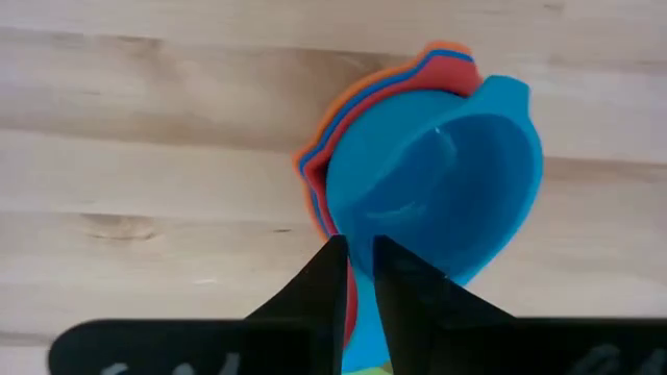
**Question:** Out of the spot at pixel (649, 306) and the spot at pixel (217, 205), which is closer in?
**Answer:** The spot at pixel (217, 205)

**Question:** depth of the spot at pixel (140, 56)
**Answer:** Approx. 16.3cm

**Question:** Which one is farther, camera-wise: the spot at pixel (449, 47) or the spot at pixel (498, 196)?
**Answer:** The spot at pixel (449, 47)

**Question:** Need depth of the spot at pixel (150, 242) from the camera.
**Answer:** Approx. 19.6cm

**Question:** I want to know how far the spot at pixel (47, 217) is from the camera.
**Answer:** Approx. 18.8cm

